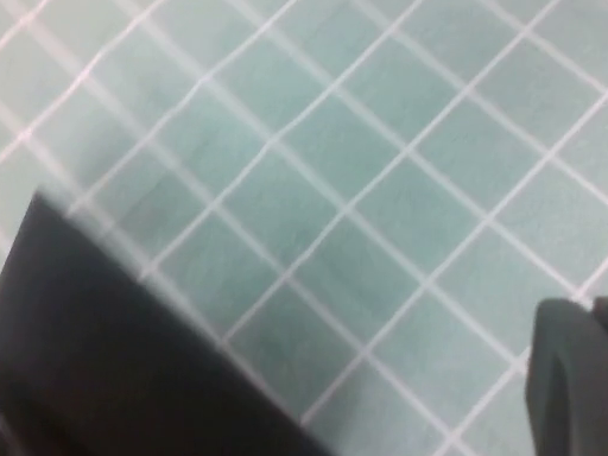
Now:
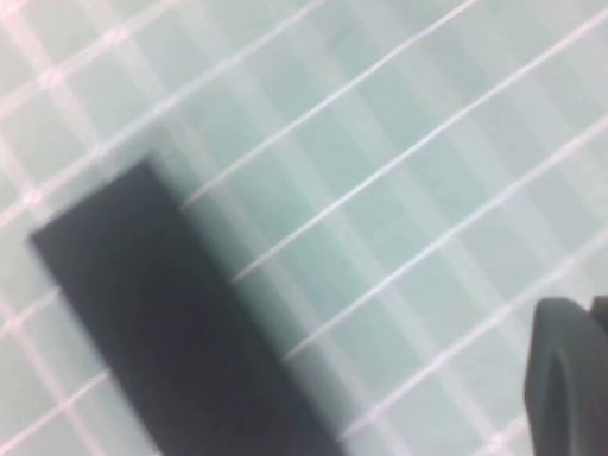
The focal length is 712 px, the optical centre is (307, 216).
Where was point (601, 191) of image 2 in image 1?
[585, 236]
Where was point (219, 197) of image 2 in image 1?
hidden
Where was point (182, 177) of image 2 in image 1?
hidden
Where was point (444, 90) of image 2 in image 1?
[362, 144]
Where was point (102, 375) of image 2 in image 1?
out of view
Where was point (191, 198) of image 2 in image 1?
hidden
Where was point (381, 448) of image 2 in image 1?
out of view
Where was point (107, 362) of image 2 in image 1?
out of view
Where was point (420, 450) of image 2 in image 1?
out of view
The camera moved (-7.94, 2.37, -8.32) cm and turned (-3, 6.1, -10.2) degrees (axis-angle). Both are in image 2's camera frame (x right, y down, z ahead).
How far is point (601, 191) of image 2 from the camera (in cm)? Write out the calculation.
Match in image 1: (585, 236)
Lens distortion: small
With the camera's turn undone = (585, 236) rotated by (3, -6.1, 10.2) degrees = (496, 239)
Shift in x = 496 - 601 = -105 px
Pixels from centre = 496 - 307 = 189 px
Depth = (focal length * move right - pixels from centre * move ahead) / shift = (712 * (-7.94) - 189 * (-8.32)) / (-105) = (-5653.28 - (-1572.48)) / (-105) = -4080.8 / (-105) = 38.9 cm
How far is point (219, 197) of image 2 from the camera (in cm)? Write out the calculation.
Match in image 1: hidden, so can't triangulate
Depth by eye: about 38.7 cm
